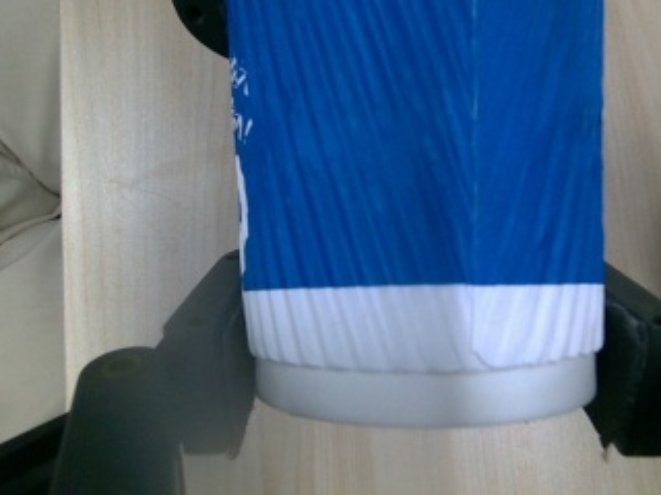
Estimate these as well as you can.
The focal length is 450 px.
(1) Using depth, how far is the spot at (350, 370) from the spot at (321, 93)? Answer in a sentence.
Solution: A straight line from the spot at (350, 370) to the spot at (321, 93) would be 0.035 m long.
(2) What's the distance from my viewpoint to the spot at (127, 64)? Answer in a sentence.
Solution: From the viewpoint of this photo, the spot at (127, 64) is 0.178 m away.
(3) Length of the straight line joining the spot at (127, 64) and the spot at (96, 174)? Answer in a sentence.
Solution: The estimated distance from the spot at (96, 174) to the spot at (127, 64) is 0.044 m.
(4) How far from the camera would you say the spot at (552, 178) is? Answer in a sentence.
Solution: The spot at (552, 178) sits 0.055 m from the camera.
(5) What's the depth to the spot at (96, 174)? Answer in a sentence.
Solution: The distance between the lens and the spot at (96, 174) is 0.173 m.
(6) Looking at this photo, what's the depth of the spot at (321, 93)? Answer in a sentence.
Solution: From the lens, the spot at (321, 93) is about 0.056 m away.
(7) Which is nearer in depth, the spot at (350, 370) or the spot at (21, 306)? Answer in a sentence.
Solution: Of the spot at (350, 370) and the spot at (21, 306), the shallower in depth is the spot at (350, 370).
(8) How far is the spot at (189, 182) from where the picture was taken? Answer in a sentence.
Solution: The camera sees the spot at (189, 182) at a depth of 0.171 m.
